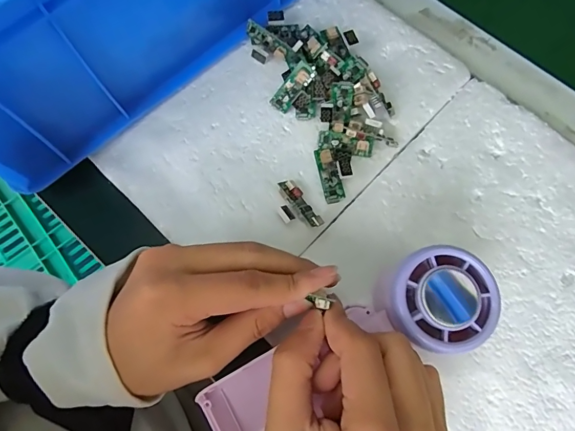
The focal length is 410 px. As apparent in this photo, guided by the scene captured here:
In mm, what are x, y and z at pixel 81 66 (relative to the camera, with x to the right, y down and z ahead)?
(-126, -91, 253)

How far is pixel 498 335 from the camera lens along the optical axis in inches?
10.14

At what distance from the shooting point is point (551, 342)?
25.5 centimetres

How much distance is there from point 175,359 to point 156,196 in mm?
125

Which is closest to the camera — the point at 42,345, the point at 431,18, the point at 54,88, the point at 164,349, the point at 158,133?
the point at 164,349

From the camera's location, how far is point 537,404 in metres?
0.24

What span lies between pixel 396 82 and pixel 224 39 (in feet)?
0.45

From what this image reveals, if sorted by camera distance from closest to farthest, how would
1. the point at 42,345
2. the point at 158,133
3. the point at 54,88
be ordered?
the point at 42,345, the point at 54,88, the point at 158,133

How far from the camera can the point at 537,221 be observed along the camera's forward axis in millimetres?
277

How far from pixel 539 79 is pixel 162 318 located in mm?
329

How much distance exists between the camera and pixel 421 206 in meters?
0.28

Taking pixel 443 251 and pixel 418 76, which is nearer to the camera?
pixel 443 251

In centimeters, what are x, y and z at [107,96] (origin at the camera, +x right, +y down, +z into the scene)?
(-12.3, -8.2, 28.3)

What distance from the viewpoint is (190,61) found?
31.1 cm

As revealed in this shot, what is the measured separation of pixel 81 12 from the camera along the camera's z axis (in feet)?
0.73

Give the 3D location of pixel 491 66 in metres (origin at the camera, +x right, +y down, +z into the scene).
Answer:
(0.165, -0.120, 0.329)

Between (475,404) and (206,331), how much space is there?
6.64 inches

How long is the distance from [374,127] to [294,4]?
12.9 cm

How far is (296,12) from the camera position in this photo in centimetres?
33.3

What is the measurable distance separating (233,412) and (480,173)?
226 millimetres

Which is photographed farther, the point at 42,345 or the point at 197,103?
the point at 197,103

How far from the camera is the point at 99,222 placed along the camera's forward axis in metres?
0.30

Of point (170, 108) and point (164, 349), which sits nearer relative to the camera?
point (164, 349)
